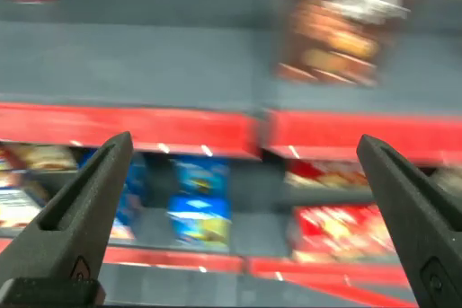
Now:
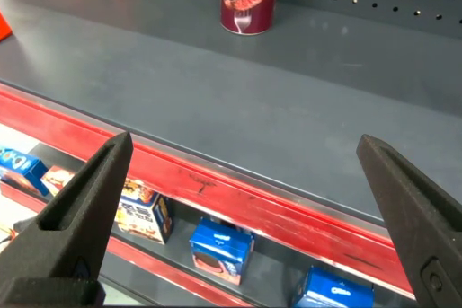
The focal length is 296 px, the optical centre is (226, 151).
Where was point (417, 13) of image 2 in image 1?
out of view
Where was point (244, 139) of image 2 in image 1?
[31, 76]
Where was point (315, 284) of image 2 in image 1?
[177, 205]
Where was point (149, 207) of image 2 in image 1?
[17, 190]
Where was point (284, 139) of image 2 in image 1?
[67, 69]
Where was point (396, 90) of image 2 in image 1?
[170, 16]
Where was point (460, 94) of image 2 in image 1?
[219, 10]
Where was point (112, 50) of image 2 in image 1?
out of view
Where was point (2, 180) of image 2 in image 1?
out of view
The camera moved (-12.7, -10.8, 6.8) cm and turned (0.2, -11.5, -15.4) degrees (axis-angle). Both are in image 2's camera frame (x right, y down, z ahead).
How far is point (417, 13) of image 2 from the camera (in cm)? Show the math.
Match in image 1: out of view, so can't triangulate
Estimated depth ≈ 36.7 cm
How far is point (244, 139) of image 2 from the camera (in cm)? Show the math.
Match in image 1: (31, 76)
Lens distortion: small
Corrected for the turn = (31, 76) rotated by (-0.2, 11.5, 15.4) degrees = (130, 47)
Disparity in x = 130 - 244 = -114 px
Pixels from centre = 130 - 226 = -96 px
Depth = (focal length * move right - pixels from centre * move ahead) / disparity = (296 * (-12.7) - (-96) * 6.8) / (-114) = (-3759.2 - (-652.8)) / (-114) = -3106.4 / (-114) = 27.2 cm
